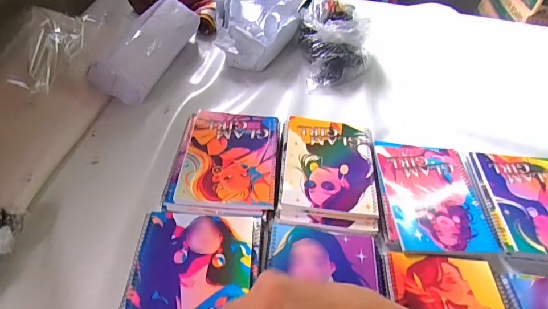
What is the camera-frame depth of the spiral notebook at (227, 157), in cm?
60.5
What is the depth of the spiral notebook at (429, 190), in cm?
58.8
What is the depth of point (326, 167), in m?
0.60
